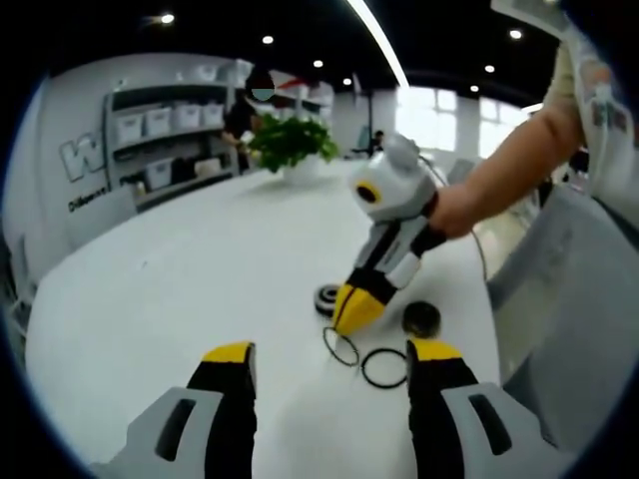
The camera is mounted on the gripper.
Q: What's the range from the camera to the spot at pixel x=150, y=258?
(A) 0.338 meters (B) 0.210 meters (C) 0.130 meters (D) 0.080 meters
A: (A)
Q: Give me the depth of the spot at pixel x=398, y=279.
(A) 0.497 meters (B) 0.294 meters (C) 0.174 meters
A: (C)
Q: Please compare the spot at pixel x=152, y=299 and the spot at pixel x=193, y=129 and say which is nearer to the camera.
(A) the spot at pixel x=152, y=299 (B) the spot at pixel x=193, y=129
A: (A)
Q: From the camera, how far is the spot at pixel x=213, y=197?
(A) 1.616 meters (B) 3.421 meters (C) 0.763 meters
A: (C)
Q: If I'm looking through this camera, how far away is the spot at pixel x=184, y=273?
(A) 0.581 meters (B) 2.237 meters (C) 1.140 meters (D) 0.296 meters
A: (D)
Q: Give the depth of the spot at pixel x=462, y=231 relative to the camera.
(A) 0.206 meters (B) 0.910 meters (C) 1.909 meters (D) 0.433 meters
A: (A)
